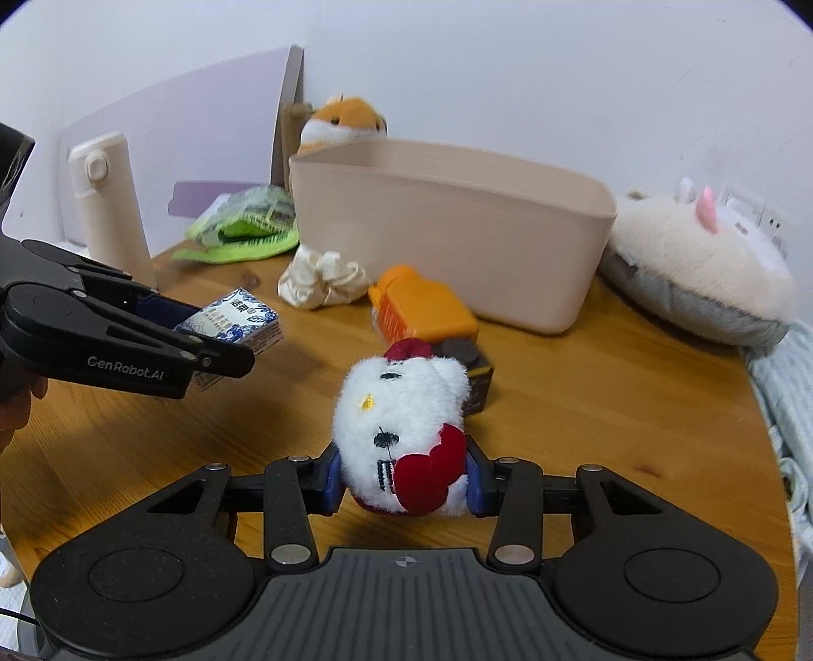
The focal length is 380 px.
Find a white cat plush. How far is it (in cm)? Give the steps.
Pixel: (402, 427)
Edges: (332, 426), (464, 427)
Size in pixels = √((464 - 332)² + (427 - 426)²) = 132 px
Physical size ≈ 4.3 cm
Distance = focal length · physical size / size in pixels = 380 · 4.3 / 132 = 12.4 cm
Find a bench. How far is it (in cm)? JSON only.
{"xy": [585, 407], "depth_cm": 25.3}
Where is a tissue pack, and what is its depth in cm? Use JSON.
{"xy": [239, 321], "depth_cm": 20.2}
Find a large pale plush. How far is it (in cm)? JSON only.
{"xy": [701, 265], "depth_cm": 26.4}
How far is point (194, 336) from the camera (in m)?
0.151
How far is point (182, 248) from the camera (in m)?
0.438
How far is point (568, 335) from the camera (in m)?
0.320
